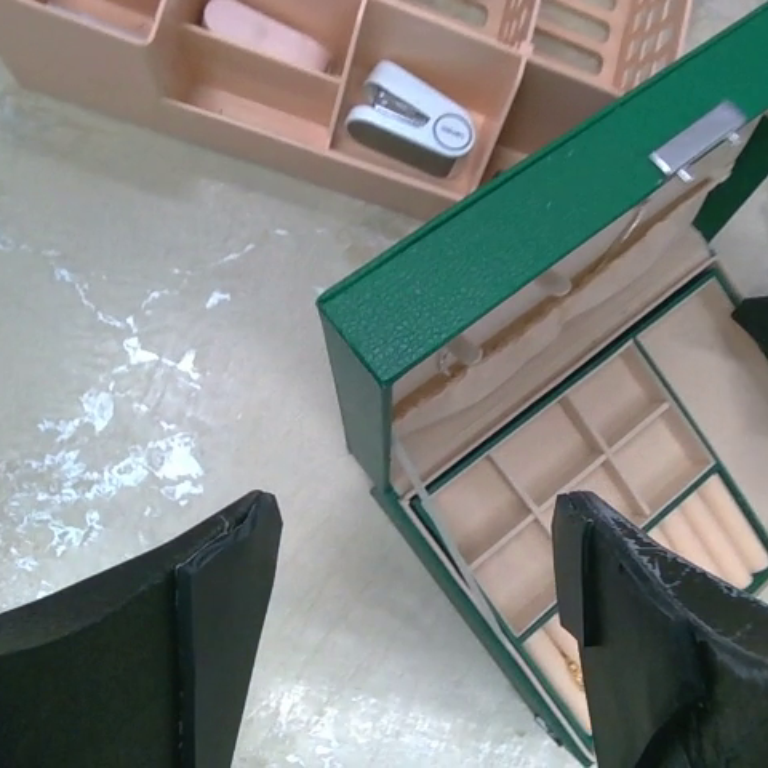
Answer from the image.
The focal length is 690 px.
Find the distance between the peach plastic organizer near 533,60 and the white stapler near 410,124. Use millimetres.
69 millimeters

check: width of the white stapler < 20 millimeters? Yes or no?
no

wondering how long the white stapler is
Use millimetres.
62 millimeters

